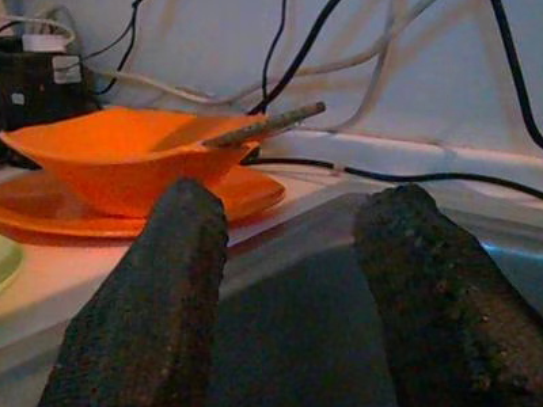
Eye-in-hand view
What is the distance between the camera and the spot at (467, 201) in inches? No need to be exact. Number only.
17
Quick one: depth of the spot at (182, 80) in inches? No need to be exact. Number only.
24
How far does the camera sit from the spot at (515, 145) in inches? No need to be exact. Number only.
17
Is it the case that the spot at (197, 189) lies farther from the camera than the spot at (76, 14)? Reply YES or NO.
NO.
8 inches — is the spot at (431, 220) closer than that to the camera? Reply YES or NO.
YES.
Estimate how far from the lens the spot at (426, 240) is. In inches, please. No need to be exact. Number only.
3
